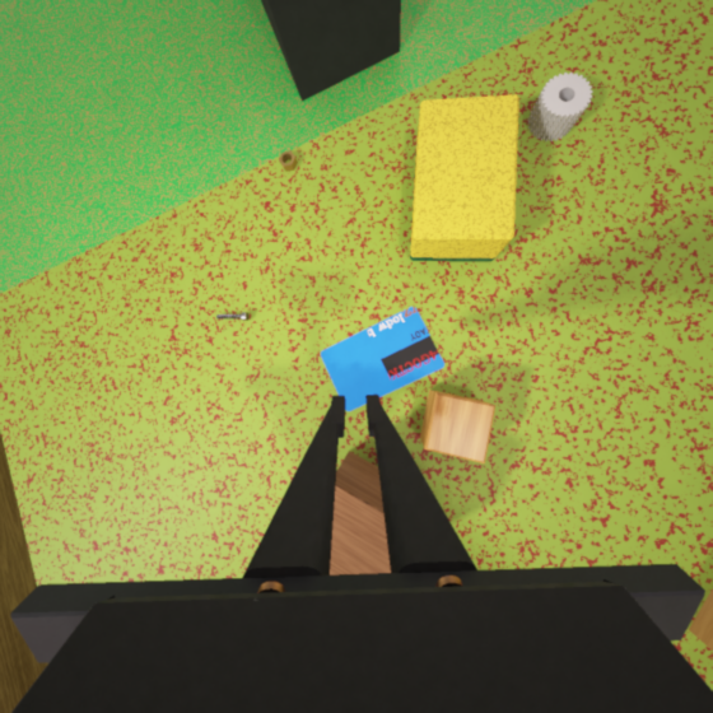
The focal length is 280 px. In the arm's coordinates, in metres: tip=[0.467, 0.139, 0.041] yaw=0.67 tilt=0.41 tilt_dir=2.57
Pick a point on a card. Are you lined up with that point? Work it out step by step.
Card: at (382, 358)
Where the gripper would land: (368, 392)
Offset right in the picture ≈ 0.013 m
Offset up in the picture ≈ 0.027 m
Picture right, in the arm's axes = (cos(yaw), sin(yaw)) = (cos(0.67), sin(0.67)) = (0.784, 0.621)
Picture up, in the arm's axes = (-sin(yaw), cos(yaw)) = (-0.621, 0.784)
Move = offset right · picture right + offset up · picture up = 0.013 · (0.784, 0.621) + 0.027 · (-0.621, 0.784) = (-0.007, 0.029) m
New position = tip + move = (0.467, 0.139) + (-0.007, 0.029) = (0.460, 0.168) m
Length of the move = √((-0.007)² + 0.029²) = 0.030 m
Lined up (within 0.02 m)? 0.030 ≥ 0.02, so no
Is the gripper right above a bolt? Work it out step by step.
Bolt: at (242, 316)
Where the gripper would land: (368, 392)
Offset right in the picture ≈ -0.104 m
Offset up in the picture ≈ 0.066 m
Picture right, in the arm's axes = (cos(yaw), sin(yaw)) = (cos(0.67), sin(0.67)) = (0.784, 0.621)
Picture up, in the arm's axes = (-sin(yaw), cos(yaw)) = (-0.621, 0.784)
Move = offset right · picture right + offset up · picture up = -0.104 · (0.784, 0.621) + 0.066 · (-0.621, 0.784) = (-0.123, -0.013) m
New position = tip + move = (0.467, 0.139) + (-0.123, -0.013) = (0.344, 0.126) m
Length of the move = √((-0.123)² + (-0.013)²) = 0.124 m
Lined up (within 0.02 m)? 0.124 ≥ 0.02, so no
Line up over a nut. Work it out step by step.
Nut: at (290, 163)
Where the gripper would land: (368, 392)
Offset right in the picture ≈ -0.060 m
Offset up in the picture ≈ 0.196 m
Picture right, in the arm's axes = (cos(yaw), sin(yaw)) = (cos(0.67), sin(0.67)) = (0.784, 0.621)
Picture up, in the arm's axes = (-sin(yaw), cos(yaw)) = (-0.621, 0.784)
Move = offset right · picture right + offset up · picture up = -0.060 · (0.784, 0.621) + 0.196 · (-0.621, 0.784) = (-0.169, 0.116) m
New position = tip + move = (0.467, 0.139) + (-0.169, 0.116) = (0.298, 0.255) m
Length of the move = √((-0.169)² + 0.116²) = 0.205 m
Lined up before the move (within 0.02 m)? 0.205 ≥ 0.02, so no
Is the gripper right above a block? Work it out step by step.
Block: at (457, 425)
Where the gripper would land: (368, 392)
Offset right in the picture ≈ 0.060 m
Offset up in the picture ≈ -0.019 m
Picture right, in the arm's axes = (cos(yaw), sin(yaw)) = (cos(0.67), sin(0.67)) = (0.784, 0.621)
Picture up, in the arm's axes = (-sin(yaw), cos(yaw)) = (-0.621, 0.784)
Move = offset right · picture right + offset up · picture up = 0.060 · (0.784, 0.621) + (-0.019) · (-0.621, 0.784) = (0.059, 0.022) m
New position = tip + move = (0.467, 0.139) + (0.059, 0.022) = (0.526, 0.161) m
Length of the move = √(0.059² + 0.022²) = 0.063 m
Lined up (within 0.02 m)? 0.063 ≥ 0.02, so no
